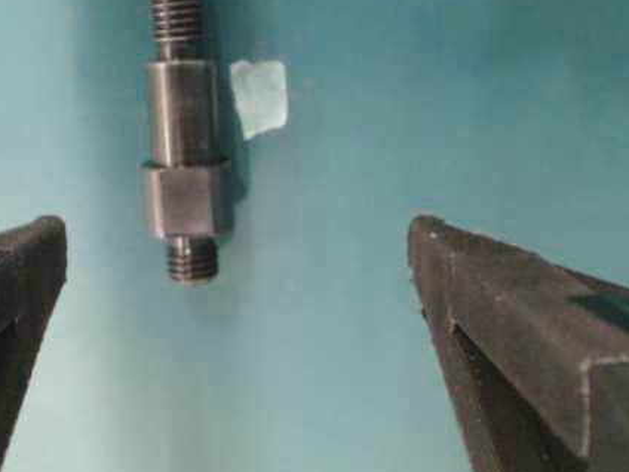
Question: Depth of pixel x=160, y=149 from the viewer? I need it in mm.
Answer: 200

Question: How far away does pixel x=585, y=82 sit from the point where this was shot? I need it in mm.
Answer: 214

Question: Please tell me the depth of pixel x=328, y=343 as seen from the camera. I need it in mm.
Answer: 226

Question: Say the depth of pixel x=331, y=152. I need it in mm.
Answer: 212

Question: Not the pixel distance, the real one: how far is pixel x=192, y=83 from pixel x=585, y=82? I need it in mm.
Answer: 86

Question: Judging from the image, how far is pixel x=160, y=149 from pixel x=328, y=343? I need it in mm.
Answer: 62

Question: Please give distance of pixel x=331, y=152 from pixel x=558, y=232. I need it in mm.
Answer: 57

